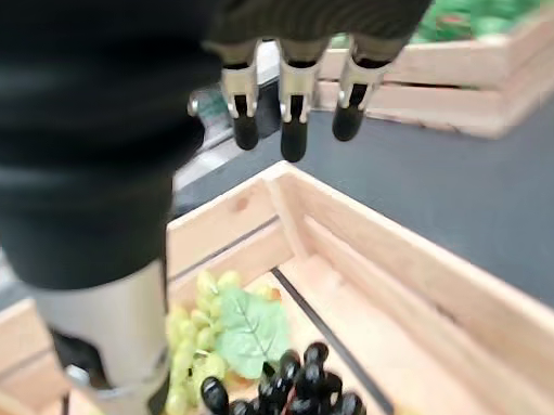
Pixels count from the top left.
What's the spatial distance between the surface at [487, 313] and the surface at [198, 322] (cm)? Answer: The surface at [198, 322] lies at a distance from the surface at [487, 313] of about 22.0 centimeters.
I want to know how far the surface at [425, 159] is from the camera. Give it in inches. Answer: The surface at [425, 159] appears at a camera distance of 19.0 inches.
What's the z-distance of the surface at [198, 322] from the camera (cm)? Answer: The range from the camera to the surface at [198, 322] is 30.2 centimeters.
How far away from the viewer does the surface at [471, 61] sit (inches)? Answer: Along the camera's viewing axis, the surface at [471, 61] is 17.2 inches out.
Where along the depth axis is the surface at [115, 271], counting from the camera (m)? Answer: The estimated depth of the surface at [115, 271] from the camera is 0.065 meters.
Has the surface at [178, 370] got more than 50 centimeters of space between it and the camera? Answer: No
